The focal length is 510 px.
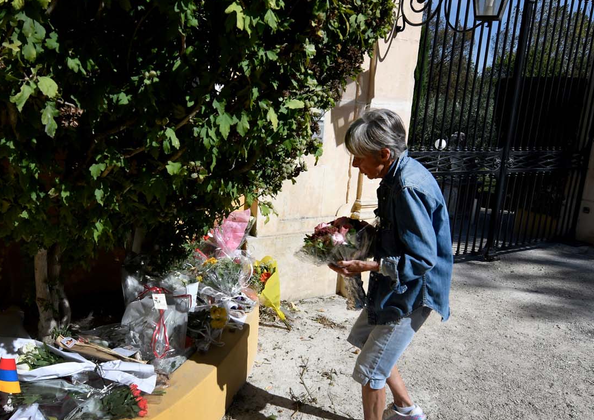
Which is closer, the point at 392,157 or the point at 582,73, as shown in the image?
the point at 392,157

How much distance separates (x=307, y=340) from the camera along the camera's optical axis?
3.87 metres

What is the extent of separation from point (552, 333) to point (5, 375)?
401 centimetres

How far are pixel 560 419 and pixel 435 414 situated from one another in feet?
2.39

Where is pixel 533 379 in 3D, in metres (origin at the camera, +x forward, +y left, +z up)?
(3.59, -1.56, -1.11)

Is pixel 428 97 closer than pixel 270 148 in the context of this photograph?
No

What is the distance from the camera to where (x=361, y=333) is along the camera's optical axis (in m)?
2.67

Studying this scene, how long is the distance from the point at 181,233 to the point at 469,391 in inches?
80.9

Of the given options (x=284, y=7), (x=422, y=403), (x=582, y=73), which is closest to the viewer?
(x=284, y=7)

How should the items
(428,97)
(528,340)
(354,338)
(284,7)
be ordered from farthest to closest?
(428,97) > (528,340) > (354,338) > (284,7)

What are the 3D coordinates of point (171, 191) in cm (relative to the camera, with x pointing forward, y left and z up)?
(206, 51, 8)

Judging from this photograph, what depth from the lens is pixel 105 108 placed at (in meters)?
1.70

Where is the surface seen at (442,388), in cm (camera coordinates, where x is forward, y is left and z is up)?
(339, -91, -111)

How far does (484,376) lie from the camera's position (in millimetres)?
3600

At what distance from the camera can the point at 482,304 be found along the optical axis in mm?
4950

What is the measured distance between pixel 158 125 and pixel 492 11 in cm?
398

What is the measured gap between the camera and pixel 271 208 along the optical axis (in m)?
2.73

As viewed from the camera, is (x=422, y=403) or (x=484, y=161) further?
(x=484, y=161)

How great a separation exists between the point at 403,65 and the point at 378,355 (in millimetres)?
2812

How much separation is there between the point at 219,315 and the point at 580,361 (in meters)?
2.71

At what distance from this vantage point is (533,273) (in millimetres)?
6033

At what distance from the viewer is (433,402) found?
3223 mm

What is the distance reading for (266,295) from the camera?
154 inches
